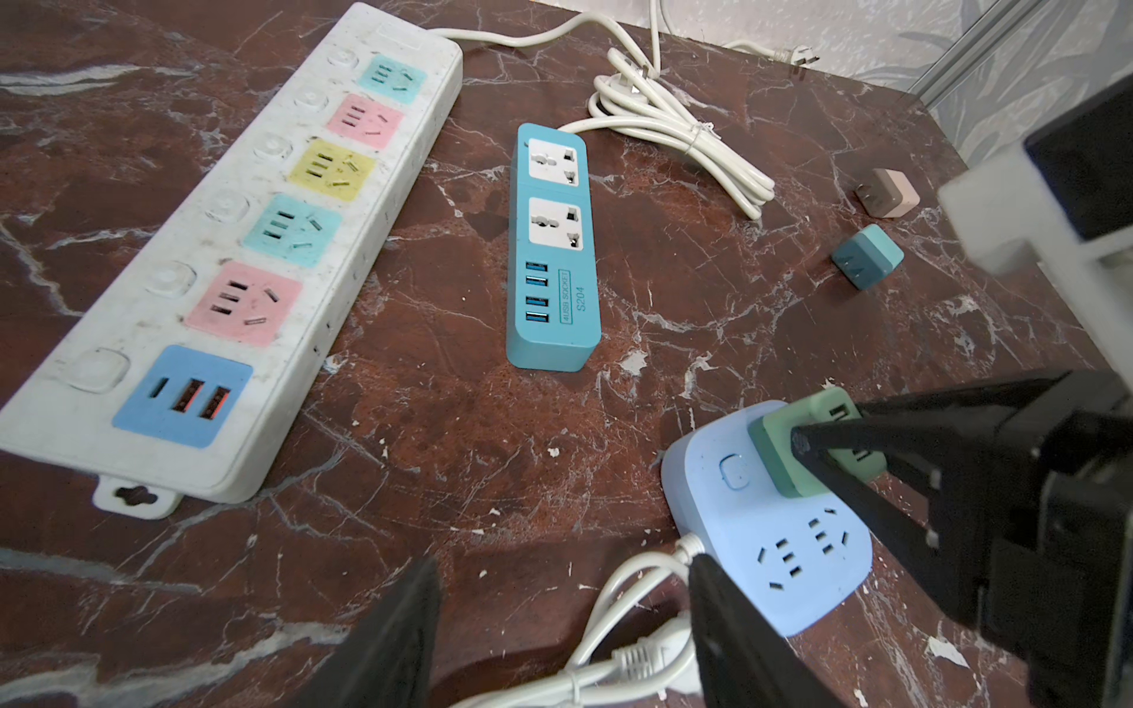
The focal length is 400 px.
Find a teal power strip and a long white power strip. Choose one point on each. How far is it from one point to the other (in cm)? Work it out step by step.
Teal power strip: pixel (552, 276), depth ~ 22.9 cm
Long white power strip: pixel (163, 399), depth ~ 15.5 cm
Offset in the image plane ~ 16.0 cm
Depth offset = 22.9 - 15.5 = 7.4 cm
Total distance = sqrt(offset in the image plane**2 + depth offset**2) = sqrt(16.0**2 + 7.4**2) = 17.6 cm
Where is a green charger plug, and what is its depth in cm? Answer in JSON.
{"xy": [828, 406], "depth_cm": 18.6}
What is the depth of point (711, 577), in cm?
8.4
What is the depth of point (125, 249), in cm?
20.1
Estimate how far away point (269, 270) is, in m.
0.187
